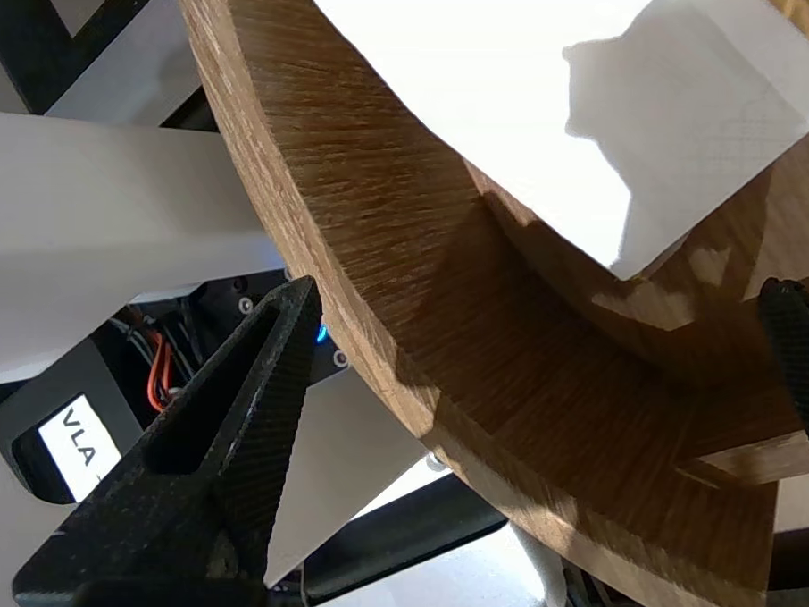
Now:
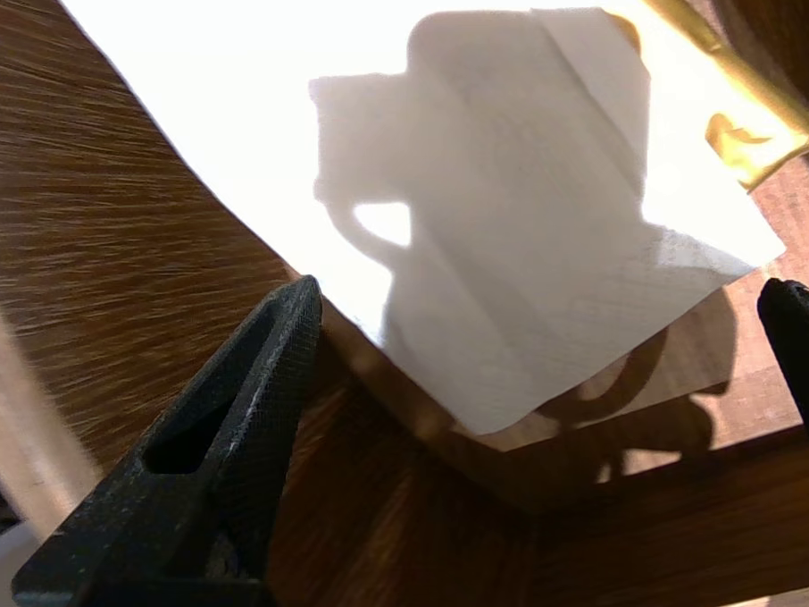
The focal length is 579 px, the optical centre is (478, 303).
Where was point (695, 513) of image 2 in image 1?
out of view
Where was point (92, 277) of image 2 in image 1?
[356, 197]
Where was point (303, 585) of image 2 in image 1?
[506, 400]
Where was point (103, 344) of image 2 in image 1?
[367, 240]
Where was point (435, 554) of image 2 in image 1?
[608, 400]
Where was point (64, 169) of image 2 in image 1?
[333, 128]
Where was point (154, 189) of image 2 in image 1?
[385, 139]
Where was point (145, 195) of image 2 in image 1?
[380, 143]
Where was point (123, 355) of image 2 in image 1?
[379, 247]
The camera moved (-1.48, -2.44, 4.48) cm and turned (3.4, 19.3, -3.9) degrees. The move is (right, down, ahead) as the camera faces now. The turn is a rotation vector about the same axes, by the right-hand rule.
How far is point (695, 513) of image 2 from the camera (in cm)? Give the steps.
Match in image 1: out of view, so can't triangulate
Estimated depth: about 17.2 cm
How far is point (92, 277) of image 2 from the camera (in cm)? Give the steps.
Match in image 1: (356, 197)
Lens distortion: small
Without the rotation = (356, 197) rotated by (-3.4, -19.3, 3.9) degrees = (138, 204)
Shift in y = 204 - 277 = -73 px
Pixels from centre = 204 - 303 = -99 px
Depth = (focal length * move down - pixels from centre * move ahead) / shift = (579 * (-2.44) - (-99) * 4.48) / (-73) = (-1412.76 - (-443.52)) / (-73) = -969.24 / (-73) = 13.3 cm
